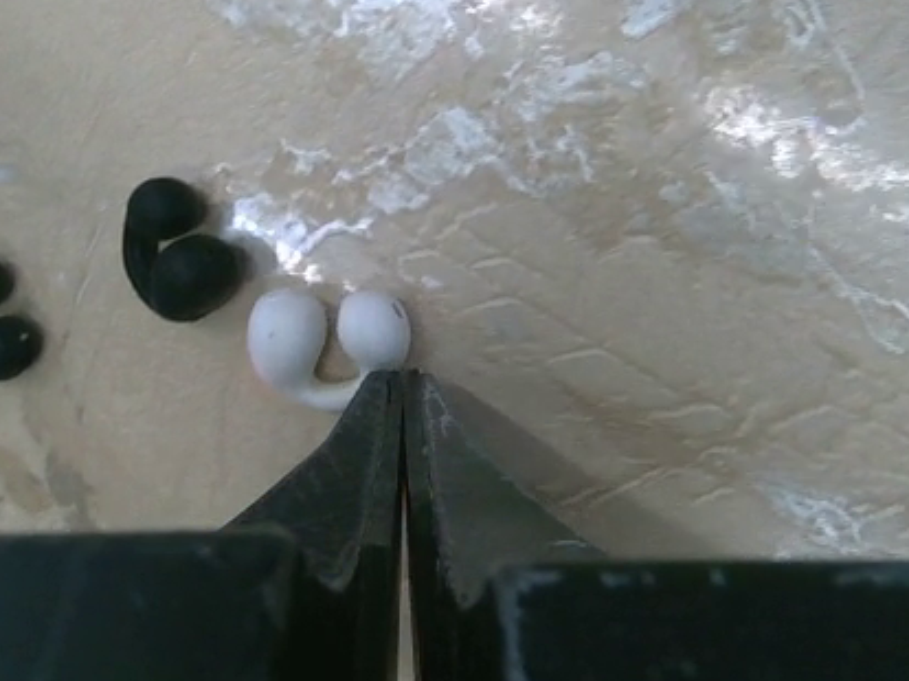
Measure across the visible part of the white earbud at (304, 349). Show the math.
True size ≈ 2.8 cm
Endpoints: (248, 348), (406, 352)
Apparent size = √((406 - 248)² + (352 - 348)²) = 158 px
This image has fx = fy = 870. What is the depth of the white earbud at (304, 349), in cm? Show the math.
Distance = focal length × true size / apparent size = 870 × 2.8 / 158 = 15.4 cm
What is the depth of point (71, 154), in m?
0.174
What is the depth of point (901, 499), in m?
0.129
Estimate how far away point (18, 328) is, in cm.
17.2
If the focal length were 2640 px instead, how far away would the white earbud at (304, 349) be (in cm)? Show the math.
Distance = focal length × true size / apparent size = 2640 × 2.8 / 158 = 46.8 cm
